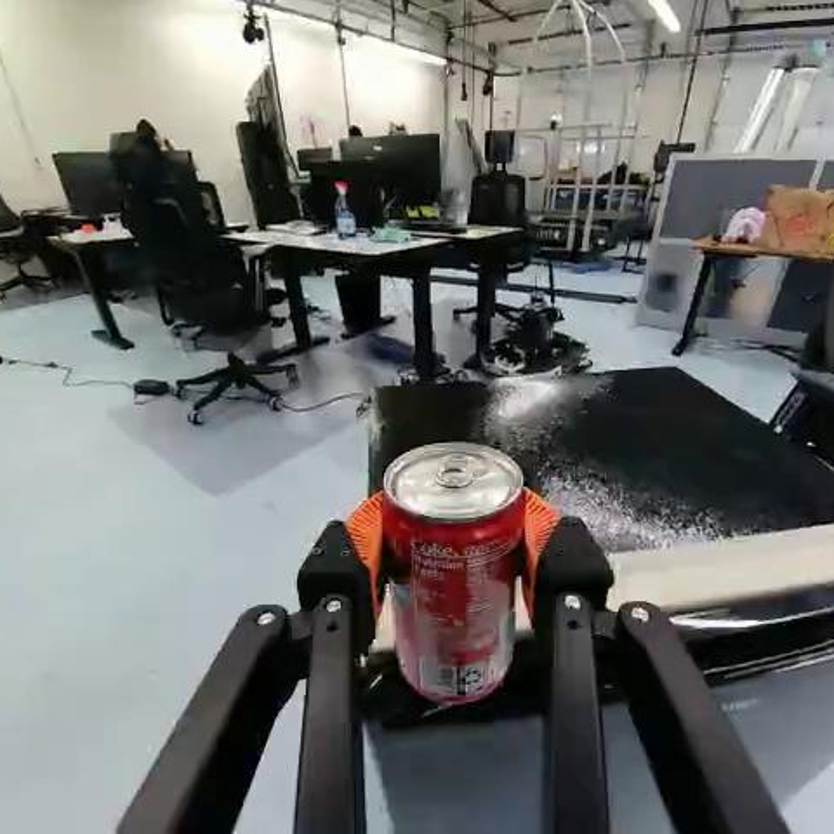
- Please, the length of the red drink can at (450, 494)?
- 110 millimeters
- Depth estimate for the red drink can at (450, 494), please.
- 150 millimeters
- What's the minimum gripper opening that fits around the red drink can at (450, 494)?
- 47 millimeters
